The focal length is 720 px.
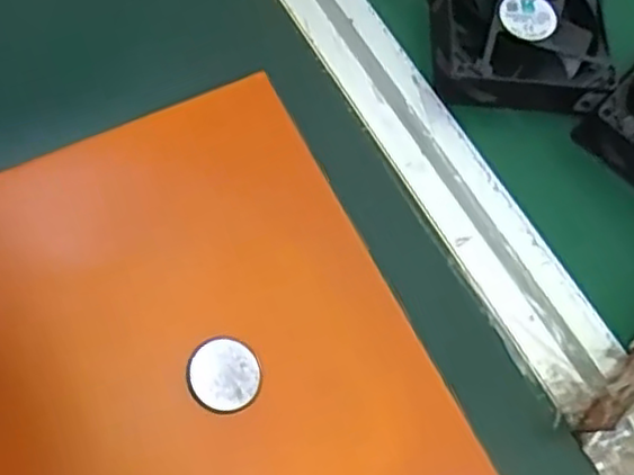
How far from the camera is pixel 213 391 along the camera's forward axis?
11.31 inches

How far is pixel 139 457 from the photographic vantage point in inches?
10.88

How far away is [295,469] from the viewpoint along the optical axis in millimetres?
289

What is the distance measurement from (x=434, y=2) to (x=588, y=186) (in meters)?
0.124

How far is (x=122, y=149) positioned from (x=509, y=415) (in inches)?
8.72

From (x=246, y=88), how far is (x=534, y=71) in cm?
14.7

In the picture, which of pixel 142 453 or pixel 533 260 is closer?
pixel 142 453

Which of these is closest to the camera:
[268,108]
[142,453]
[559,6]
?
[142,453]

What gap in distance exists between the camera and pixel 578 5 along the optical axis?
411mm

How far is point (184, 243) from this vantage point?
0.305 metres

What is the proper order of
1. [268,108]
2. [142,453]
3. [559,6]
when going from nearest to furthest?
[142,453] → [268,108] → [559,6]

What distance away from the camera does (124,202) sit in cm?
30.6

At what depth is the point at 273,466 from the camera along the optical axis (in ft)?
0.942

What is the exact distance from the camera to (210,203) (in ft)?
1.028

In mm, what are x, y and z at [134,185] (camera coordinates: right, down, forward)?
(-81, -23, 309)

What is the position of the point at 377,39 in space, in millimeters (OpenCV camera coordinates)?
(29, -103, 384)

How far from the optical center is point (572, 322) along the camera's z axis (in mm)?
357

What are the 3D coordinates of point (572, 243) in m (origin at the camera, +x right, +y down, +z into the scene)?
(0.131, 0.002, 0.420)

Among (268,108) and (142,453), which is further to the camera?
(268,108)

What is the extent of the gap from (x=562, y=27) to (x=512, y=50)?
29 mm

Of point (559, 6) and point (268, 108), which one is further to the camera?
point (559, 6)

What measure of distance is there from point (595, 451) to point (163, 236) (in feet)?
0.662

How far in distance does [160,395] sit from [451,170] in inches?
7.11
